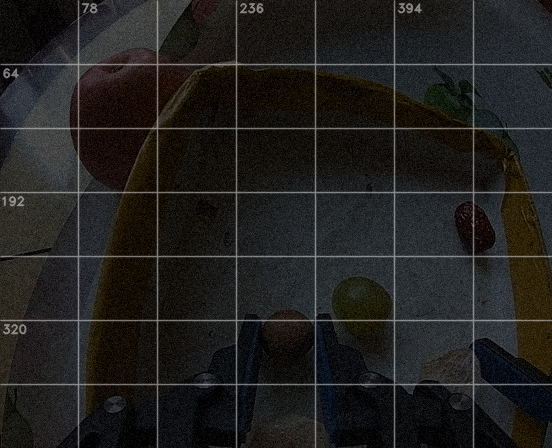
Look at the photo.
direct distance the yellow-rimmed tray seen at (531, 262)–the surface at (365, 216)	9.8 cm.
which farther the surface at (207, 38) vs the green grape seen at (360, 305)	The surface at (207, 38).
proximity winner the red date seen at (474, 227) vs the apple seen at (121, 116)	The apple.
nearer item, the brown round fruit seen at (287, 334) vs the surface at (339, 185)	The brown round fruit seen at (287, 334).
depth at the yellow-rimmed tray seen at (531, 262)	11.6 cm.
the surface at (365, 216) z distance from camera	15.0 cm.
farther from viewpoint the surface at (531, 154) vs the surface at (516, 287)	The surface at (531, 154).
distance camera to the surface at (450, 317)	13.2 cm.
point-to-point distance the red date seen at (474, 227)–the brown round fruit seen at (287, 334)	11.3 cm.
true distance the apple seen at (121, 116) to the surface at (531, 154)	27.9 cm.
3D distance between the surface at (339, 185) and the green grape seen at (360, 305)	6.7 cm.
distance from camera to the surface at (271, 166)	15.5 cm.
